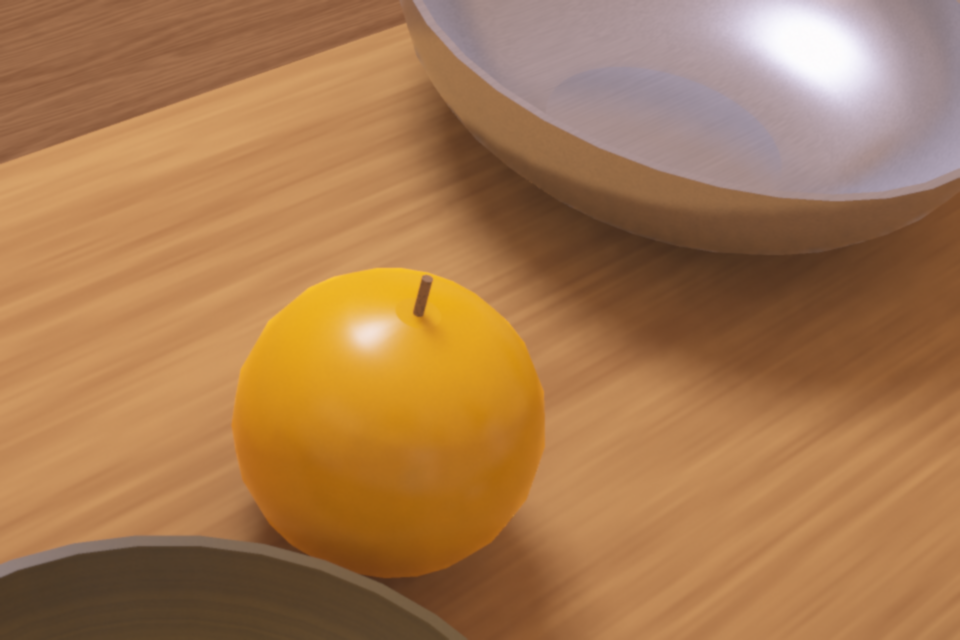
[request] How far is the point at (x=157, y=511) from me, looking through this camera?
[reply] 45.8 centimetres
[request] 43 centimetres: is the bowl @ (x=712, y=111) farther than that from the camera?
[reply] Yep
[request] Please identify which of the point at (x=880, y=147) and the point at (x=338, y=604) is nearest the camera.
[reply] The point at (x=338, y=604)
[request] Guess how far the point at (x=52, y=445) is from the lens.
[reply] 46.7 centimetres
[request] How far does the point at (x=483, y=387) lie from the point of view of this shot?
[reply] 42.3 centimetres
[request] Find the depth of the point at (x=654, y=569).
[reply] 48.0 centimetres
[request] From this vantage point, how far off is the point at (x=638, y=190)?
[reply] 52.5 centimetres
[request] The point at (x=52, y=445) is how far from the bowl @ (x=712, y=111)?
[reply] 27.1 centimetres
